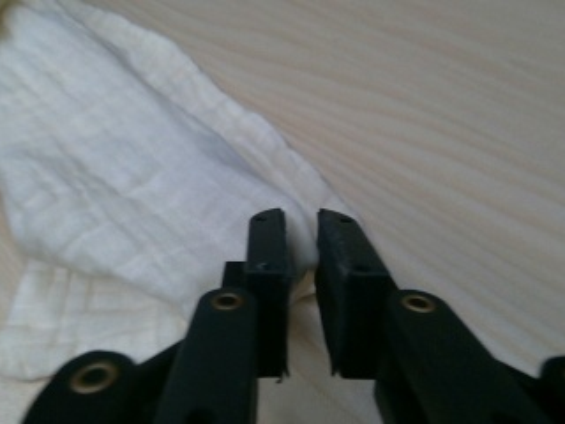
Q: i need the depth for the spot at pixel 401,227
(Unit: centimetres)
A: 14.8 cm
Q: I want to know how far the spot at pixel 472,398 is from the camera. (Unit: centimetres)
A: 5.0 cm
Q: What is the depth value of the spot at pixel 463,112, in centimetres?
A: 17.9 cm
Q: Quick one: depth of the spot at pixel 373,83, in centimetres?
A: 19.1 cm
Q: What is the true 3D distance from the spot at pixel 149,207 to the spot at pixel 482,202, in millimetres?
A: 126 mm
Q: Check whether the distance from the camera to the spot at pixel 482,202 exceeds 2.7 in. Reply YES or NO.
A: YES
